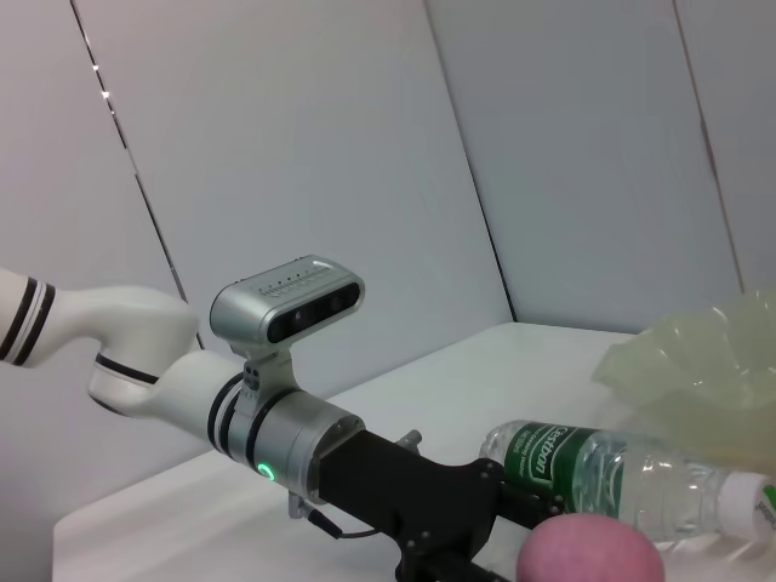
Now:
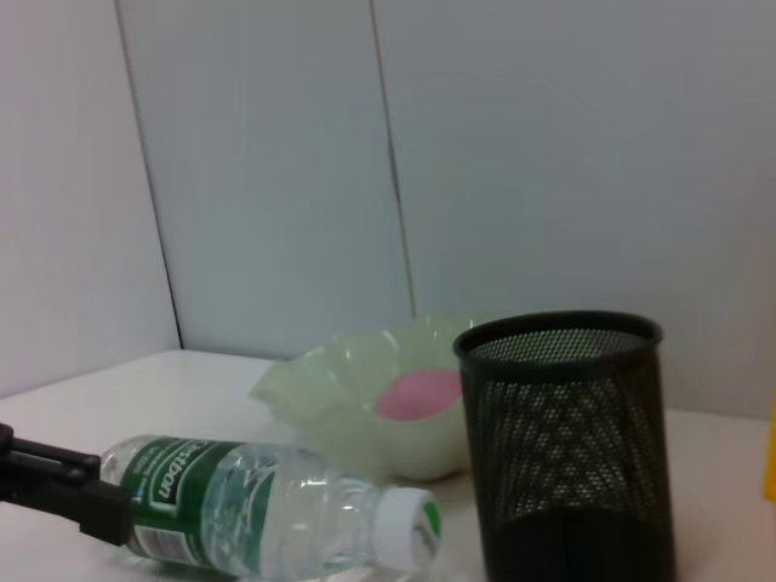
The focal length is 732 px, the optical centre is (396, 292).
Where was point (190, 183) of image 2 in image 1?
[508, 176]
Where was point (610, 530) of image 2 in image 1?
out of view
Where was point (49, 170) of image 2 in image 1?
[394, 184]
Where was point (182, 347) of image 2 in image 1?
[514, 318]
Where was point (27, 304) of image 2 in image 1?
[392, 296]
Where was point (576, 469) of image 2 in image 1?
out of view
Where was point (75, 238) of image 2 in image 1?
[420, 236]
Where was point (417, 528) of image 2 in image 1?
[759, 507]
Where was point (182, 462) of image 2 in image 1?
[551, 445]
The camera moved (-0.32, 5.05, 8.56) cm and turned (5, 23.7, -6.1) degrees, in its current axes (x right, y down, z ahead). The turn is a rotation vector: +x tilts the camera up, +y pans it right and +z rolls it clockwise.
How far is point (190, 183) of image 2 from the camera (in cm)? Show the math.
In image 1: (508, 176)
Lens distortion: small
With the camera's turn undone = (508, 176) rotated by (-5, -23.7, 6.1) degrees = (209, 236)
Parallax in y = 236 − 183 = 53 px
Pixels from centre = 236 − 292 = -56 px
Depth = (focal length × move down − pixels from centre × move ahead) ÷ parallax = (732 × 5.05 − (-56) × 8.56) ÷ 53 = (3696.6 − (-479.36)) ÷ 53 = 4175.96 ÷ 53 = 78.8 cm
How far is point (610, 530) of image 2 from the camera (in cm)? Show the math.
In image 1: out of view, so can't triangulate
Depth by eye ≈ 27.0 cm
